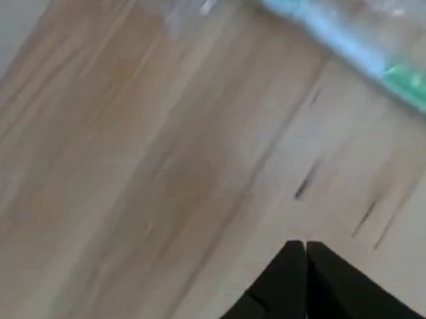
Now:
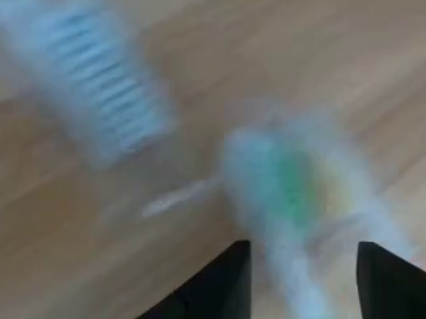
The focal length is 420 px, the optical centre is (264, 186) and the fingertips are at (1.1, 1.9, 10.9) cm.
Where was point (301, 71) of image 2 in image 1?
out of view
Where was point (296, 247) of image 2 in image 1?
[312, 0]
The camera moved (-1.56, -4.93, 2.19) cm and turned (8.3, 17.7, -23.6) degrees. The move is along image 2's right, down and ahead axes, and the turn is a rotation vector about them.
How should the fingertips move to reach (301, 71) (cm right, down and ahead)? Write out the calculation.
Match in image 1: out of view, so can't triangulate
Estimated depth ≈ 11.6 cm
Right of the camera = (x − centre x) × depth / focal length = (301 − 264) × 11.6 / 420 = 1.0 cm
Down from the camera = (y − centre y) × depth / focal length = (71 − 186) × 11.6 / 420 = -3.2 cm
From the fingertips = (right, down, depth) − fingertips = (1.0, -3.2, 11.6) − (1.1, 1.9, 10.9) = (-0.1, -5.1, 0.7) cm
If I closed now, would that point be between the fingertips? no
